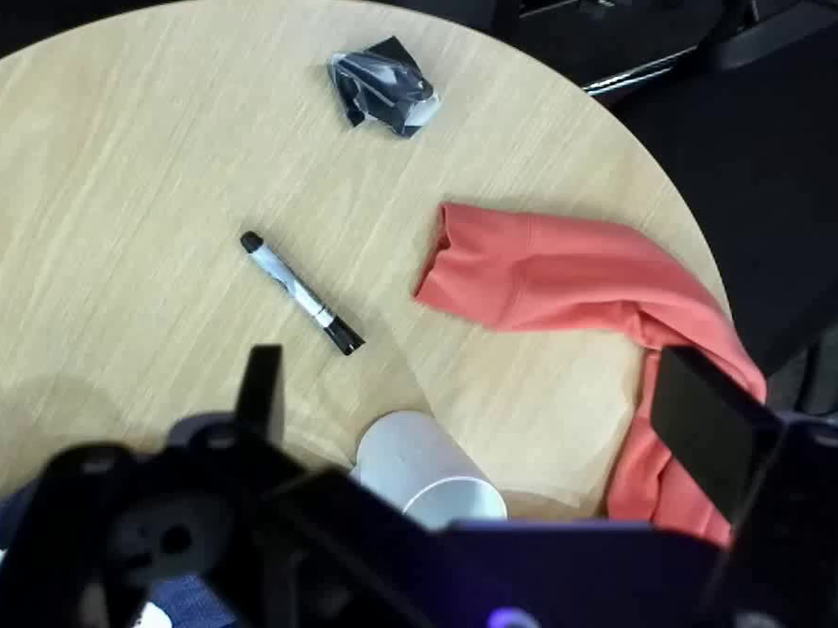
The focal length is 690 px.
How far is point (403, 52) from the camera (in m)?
0.510
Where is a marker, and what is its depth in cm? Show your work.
Position in the image: (346, 338)
Edge pixels: (242, 235), (355, 349)
Size in the image = sqrt((355 - 242)^2 + (349 - 235)^2) = 161 px
Actual size ≈ 13.2 cm
Depth = focal length * actual size / size in the image = 690 * 13.2 / 161 = 56.6 cm
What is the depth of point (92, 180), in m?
0.492
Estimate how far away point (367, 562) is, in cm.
8.1
